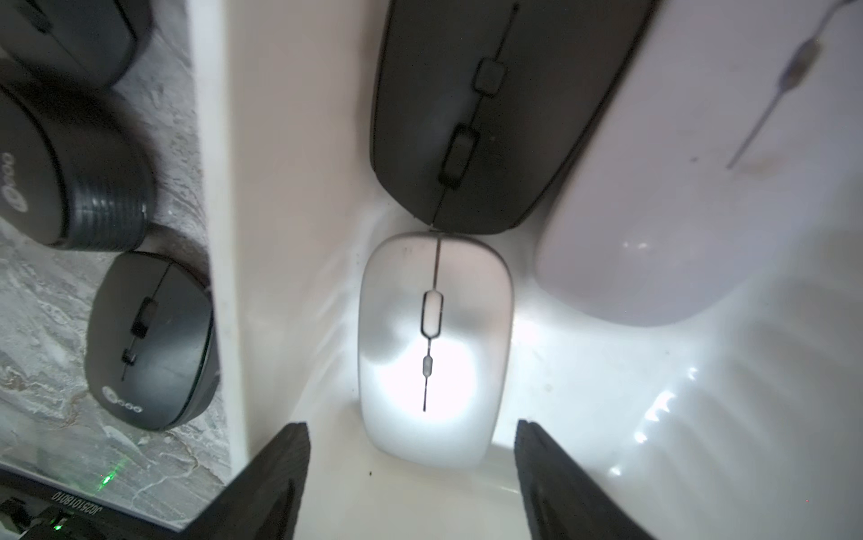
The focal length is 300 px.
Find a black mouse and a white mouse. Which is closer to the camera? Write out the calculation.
Black mouse: at (151, 362), depth ≈ 13.1 cm
White mouse: at (436, 295), depth ≈ 10.1 cm
Comparison: 10.1 < 13.1
Answer: white mouse
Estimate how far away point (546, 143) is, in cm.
7.8
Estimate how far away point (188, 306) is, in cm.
12.6
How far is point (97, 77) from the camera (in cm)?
9.6
